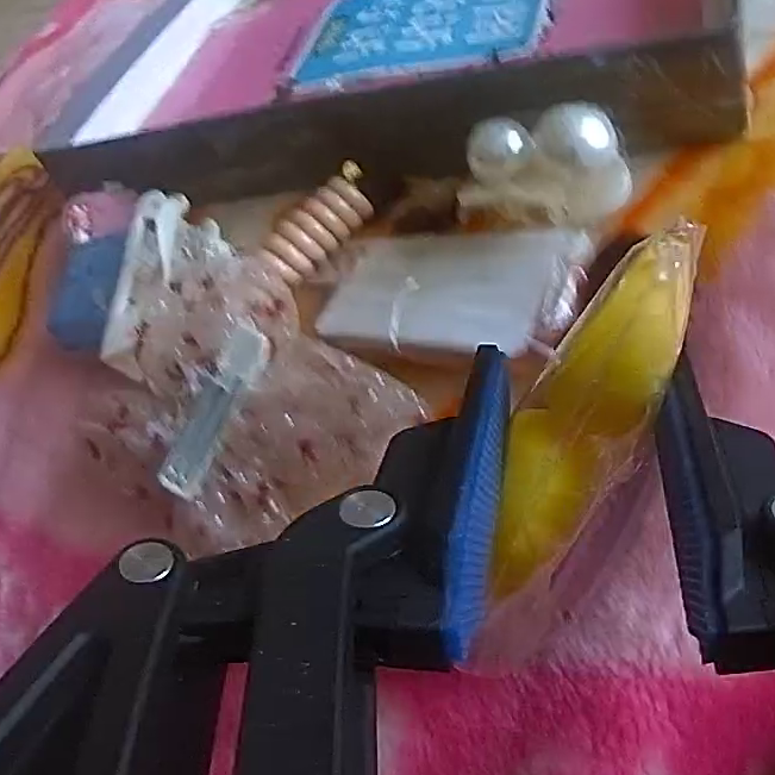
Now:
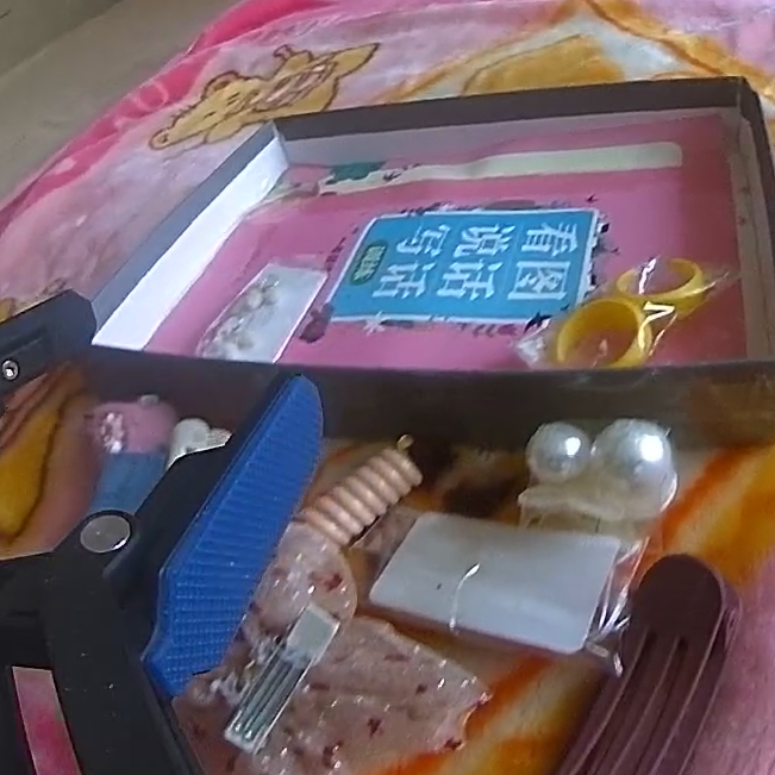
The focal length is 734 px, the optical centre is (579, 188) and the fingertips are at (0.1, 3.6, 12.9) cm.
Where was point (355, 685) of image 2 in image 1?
[285, 404]
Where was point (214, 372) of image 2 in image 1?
[170, 142]
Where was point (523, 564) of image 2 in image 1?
[466, 269]
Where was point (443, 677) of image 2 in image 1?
[376, 388]
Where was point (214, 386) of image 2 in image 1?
[173, 158]
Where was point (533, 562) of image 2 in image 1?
[476, 265]
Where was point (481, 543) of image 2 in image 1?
[425, 255]
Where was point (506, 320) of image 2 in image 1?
[463, 60]
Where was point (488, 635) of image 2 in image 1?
[430, 345]
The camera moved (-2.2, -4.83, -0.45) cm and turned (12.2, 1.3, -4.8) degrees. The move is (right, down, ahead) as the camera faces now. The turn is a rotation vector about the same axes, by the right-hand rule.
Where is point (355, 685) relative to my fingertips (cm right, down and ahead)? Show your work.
Match in image 1: (285, 404)
Lens distortion: too large to triangulate
Estimated depth ~ 14.9 cm
Right of the camera ~ -5.7 cm
Down from the camera ~ 12.7 cm
From the fingertips = (right, down, depth) - fingertips = (-5.7, 12.7, 14.9) - (0.1, 3.6, 12.9) = (-5.8, 9.1, 2.0) cm
Would the fingertips close on that exact spot? no
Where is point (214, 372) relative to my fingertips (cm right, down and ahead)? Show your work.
Match in image 1: (170, 142)
Lens distortion: too large to triangulate
Estimated depth ~ 24.3 cm
Right of the camera ~ -13.6 cm
Down from the camera ~ 6.8 cm
From the fingertips = (right, down, depth) - fingertips = (-13.6, 6.8, 24.3) - (0.1, 3.6, 12.9) = (-13.7, 3.2, 11.4) cm
Would the fingertips close on that exact spot? no
